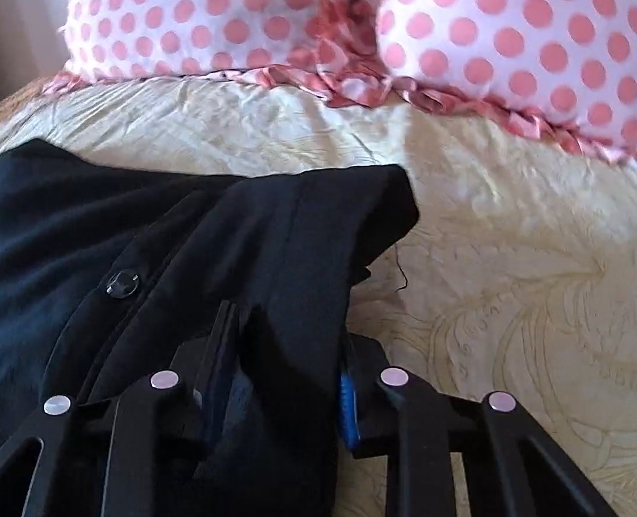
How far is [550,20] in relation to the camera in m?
0.22

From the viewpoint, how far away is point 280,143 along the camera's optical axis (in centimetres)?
27.6

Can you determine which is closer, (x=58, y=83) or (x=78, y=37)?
(x=78, y=37)

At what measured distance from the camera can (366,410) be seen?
7.3cm

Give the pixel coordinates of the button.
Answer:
(122, 282)

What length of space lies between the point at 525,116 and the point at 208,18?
1.170 feet

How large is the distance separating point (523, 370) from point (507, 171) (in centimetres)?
16.6

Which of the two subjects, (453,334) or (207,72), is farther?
(207,72)

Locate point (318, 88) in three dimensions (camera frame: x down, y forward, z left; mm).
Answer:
(-158, 314, -3)

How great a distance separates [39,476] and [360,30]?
454mm

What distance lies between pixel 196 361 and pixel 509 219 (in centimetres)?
21.4

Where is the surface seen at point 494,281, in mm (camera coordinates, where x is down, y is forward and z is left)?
(15, 188, -99)

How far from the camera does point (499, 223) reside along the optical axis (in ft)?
0.71

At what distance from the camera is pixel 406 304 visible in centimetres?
17.8

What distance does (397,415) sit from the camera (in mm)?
71

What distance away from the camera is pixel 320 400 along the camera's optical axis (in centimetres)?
9.2

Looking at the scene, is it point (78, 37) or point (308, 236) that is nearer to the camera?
point (308, 236)

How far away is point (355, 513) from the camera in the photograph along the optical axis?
114mm
